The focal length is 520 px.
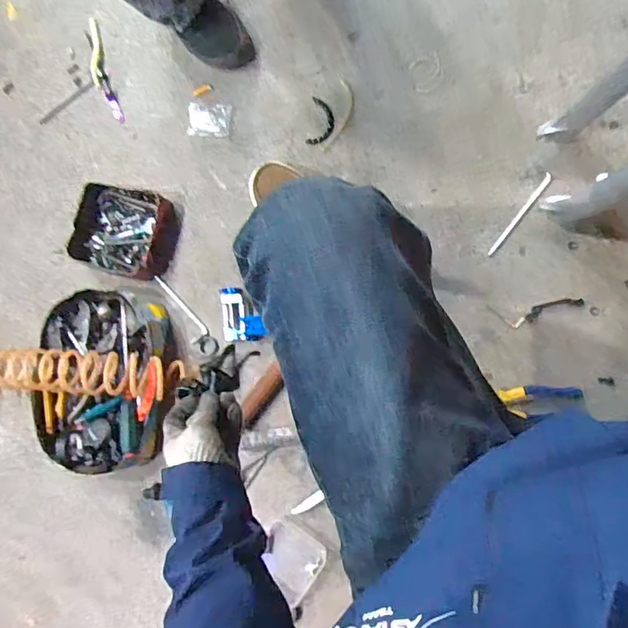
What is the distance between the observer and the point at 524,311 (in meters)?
0.832

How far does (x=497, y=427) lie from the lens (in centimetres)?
45.6

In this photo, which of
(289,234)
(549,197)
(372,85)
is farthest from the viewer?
(372,85)

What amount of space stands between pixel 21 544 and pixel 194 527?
652 mm

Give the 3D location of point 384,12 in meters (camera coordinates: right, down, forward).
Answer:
(0.119, -0.507, 0.876)

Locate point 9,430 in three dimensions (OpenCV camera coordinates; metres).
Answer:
(-0.582, 0.223, 0.999)

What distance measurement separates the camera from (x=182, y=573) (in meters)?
0.497

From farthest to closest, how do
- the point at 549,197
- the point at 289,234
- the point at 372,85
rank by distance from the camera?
the point at 372,85
the point at 549,197
the point at 289,234

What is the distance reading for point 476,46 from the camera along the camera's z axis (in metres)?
0.854

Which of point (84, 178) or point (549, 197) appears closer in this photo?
point (549, 197)

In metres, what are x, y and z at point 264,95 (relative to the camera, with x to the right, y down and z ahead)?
(-0.088, -0.385, 0.918)

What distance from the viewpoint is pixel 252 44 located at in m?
0.909

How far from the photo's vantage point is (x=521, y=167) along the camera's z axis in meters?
0.834

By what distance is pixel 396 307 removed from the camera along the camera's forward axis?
14.65 inches

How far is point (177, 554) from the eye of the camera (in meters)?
0.510

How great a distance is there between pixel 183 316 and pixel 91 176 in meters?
0.309

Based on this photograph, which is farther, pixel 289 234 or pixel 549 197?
pixel 549 197

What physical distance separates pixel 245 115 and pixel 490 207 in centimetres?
44.9

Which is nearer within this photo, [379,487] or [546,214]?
[379,487]

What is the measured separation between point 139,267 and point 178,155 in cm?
21.5

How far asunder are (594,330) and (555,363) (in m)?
0.078

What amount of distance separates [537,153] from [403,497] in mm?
661

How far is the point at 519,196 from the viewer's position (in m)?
0.835
